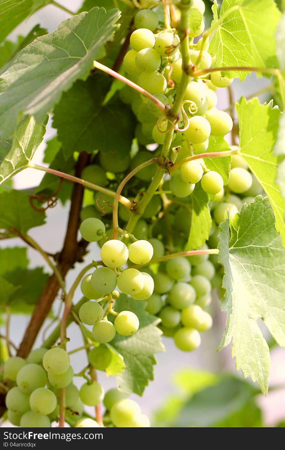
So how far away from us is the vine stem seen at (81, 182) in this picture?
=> 37.5 centimeters.
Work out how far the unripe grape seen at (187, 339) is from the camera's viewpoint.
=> 47.0 centimeters.
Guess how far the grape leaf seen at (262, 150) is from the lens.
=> 36.1 centimeters.
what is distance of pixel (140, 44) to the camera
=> 36.7 centimeters.
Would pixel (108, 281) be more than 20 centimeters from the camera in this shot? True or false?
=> True.
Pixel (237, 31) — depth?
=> 36.9 centimeters.
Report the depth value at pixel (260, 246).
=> 40.6 centimeters.
